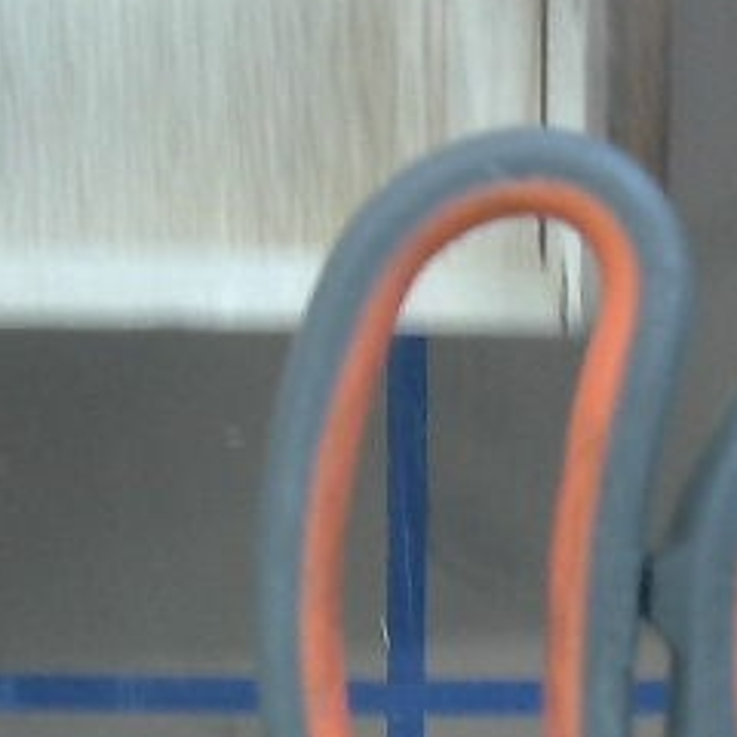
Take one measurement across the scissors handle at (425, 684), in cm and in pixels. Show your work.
Actual span ≈ 3.6 cm
Opposite edges: (262, 674), (627, 698)
Span in pixels = √((627 - 262)² + (698 - 674)²) = 366 px
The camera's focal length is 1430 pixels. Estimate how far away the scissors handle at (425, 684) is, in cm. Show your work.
Depth = focal length · actual span / span in pixels = 1430 · 3.6 / 366 = 14.1 cm
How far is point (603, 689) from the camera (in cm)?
13.2
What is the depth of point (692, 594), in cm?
13.0
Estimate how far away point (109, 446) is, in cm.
36.0
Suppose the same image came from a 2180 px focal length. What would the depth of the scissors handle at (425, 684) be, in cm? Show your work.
Depth = focal length · actual span / span in pixels = 2180 · 3.6 / 366 = 21.4 cm
